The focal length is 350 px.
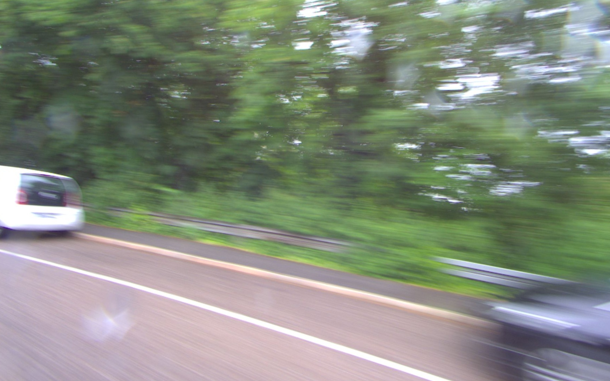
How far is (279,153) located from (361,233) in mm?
7211

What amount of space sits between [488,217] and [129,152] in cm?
1121

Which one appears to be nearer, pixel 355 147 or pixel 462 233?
pixel 462 233

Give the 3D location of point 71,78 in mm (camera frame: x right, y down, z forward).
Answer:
(-7786, -3564, 11995)

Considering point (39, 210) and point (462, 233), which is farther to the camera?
point (39, 210)

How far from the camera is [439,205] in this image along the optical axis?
735 cm

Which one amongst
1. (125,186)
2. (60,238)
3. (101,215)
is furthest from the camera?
(125,186)

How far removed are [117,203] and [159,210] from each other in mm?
1594

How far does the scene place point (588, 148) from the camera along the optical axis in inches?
290

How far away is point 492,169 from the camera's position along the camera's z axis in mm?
8026

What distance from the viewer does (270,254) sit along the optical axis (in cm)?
808

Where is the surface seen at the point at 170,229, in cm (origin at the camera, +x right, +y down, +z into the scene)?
(-376, 105, 978)

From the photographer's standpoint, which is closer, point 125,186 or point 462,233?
point 462,233

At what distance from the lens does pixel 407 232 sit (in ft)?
22.2

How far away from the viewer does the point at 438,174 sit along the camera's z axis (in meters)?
7.03

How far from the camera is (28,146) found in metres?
14.7

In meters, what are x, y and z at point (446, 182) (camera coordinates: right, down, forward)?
(2.93, -0.15, 7.04)

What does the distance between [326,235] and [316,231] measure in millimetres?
264

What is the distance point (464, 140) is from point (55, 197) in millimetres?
9039

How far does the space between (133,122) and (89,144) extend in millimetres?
1747

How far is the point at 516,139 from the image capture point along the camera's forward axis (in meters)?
6.76

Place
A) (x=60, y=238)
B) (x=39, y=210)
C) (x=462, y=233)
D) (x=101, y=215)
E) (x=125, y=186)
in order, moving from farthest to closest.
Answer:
(x=125, y=186) → (x=101, y=215) → (x=60, y=238) → (x=39, y=210) → (x=462, y=233)

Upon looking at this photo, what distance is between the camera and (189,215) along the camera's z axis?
975 cm
